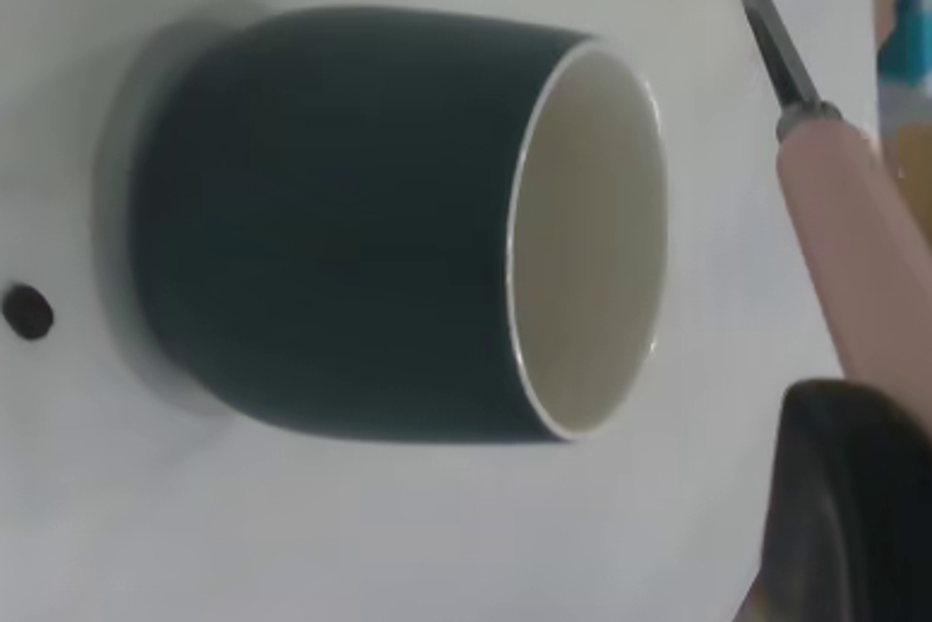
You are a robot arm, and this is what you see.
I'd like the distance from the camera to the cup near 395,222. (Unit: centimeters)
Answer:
Around 27.4 centimeters.
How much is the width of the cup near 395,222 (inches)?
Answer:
Around 4.6 inches.
